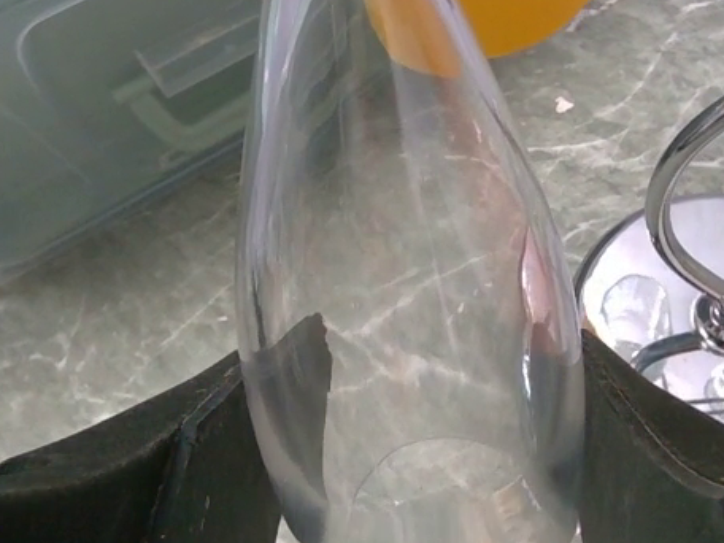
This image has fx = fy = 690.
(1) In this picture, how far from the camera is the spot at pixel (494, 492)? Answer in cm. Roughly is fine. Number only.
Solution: 12
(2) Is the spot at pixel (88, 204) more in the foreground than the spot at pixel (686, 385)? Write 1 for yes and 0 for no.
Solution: 0
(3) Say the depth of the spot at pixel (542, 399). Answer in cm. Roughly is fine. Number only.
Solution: 12
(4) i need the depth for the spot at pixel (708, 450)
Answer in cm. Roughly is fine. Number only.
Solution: 8
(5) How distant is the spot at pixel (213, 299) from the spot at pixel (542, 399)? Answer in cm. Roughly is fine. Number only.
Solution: 30
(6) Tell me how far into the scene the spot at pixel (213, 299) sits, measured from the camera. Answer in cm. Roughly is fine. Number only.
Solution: 40
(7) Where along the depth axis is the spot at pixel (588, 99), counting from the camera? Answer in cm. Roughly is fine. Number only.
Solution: 40
